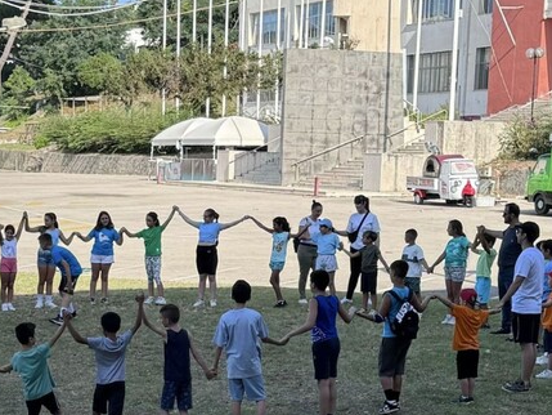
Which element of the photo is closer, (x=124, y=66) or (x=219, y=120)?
(x=219, y=120)

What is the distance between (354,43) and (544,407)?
129 feet

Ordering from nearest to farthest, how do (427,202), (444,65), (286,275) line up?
1. (286,275)
2. (427,202)
3. (444,65)

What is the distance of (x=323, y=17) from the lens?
70.2m

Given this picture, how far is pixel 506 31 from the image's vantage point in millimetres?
54468

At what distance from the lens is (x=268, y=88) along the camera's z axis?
220 feet

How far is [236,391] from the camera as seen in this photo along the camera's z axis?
30.6 ft

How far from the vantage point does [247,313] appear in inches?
364

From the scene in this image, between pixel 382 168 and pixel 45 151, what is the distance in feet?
117

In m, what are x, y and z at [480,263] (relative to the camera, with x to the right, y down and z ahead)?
(2.92, 0.80, 14.66)

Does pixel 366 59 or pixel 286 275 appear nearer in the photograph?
pixel 286 275

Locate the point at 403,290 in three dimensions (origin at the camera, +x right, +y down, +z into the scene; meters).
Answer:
(1.25, 0.81, 10.05)

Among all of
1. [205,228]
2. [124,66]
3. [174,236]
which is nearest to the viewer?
[205,228]

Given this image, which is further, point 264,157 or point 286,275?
point 264,157

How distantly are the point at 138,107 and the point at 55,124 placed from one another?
20.9 feet

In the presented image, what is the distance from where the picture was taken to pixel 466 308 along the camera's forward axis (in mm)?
10284

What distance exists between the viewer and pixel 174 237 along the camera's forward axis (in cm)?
2822

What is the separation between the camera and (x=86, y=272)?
864 inches

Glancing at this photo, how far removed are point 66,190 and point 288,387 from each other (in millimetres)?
37963

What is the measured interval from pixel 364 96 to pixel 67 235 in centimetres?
2352

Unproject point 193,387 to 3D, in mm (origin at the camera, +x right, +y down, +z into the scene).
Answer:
(-966, 2105, 12037)

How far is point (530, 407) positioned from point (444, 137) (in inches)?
1444

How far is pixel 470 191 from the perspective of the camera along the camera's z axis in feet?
126
